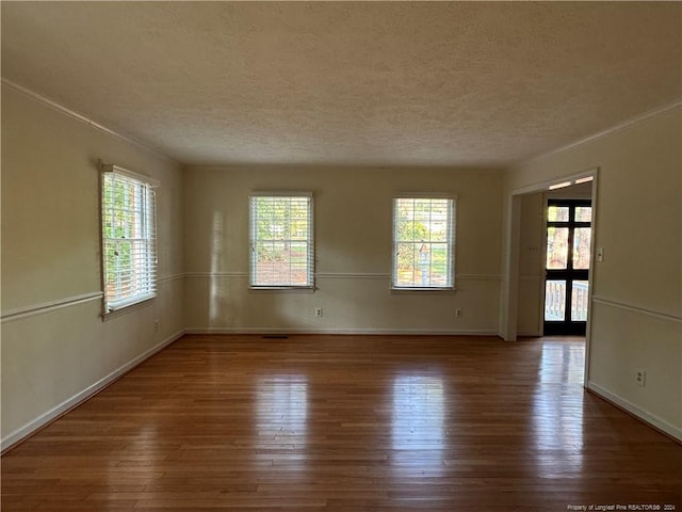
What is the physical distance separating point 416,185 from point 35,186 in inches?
170

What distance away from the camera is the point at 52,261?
2.90 metres

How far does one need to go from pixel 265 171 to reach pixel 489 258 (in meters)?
3.49

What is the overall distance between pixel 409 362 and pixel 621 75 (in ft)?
10.7

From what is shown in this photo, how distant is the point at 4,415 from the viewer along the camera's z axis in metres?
2.49

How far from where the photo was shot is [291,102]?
279cm

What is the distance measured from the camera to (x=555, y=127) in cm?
335

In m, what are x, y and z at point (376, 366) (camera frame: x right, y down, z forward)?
(0.40, 1.23, 4.25)

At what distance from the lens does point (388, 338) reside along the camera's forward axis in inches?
214

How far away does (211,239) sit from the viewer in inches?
217

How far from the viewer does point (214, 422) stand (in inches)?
115

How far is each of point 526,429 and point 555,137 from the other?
265 cm

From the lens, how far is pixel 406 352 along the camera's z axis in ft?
15.7

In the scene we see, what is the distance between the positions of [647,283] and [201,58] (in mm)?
3544

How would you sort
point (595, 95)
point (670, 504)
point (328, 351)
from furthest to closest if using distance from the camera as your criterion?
point (328, 351) > point (595, 95) > point (670, 504)

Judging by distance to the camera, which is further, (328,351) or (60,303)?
(328,351)

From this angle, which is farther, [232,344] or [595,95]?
[232,344]

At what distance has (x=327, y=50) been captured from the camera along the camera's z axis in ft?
6.57

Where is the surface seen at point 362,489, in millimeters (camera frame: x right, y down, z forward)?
(124, 1320, 2168)

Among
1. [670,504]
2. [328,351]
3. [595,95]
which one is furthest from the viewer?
[328,351]

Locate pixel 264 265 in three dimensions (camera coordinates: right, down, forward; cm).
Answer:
(-111, 13, 556)

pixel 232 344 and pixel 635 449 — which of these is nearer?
pixel 635 449

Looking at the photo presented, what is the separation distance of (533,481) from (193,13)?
3.05 m
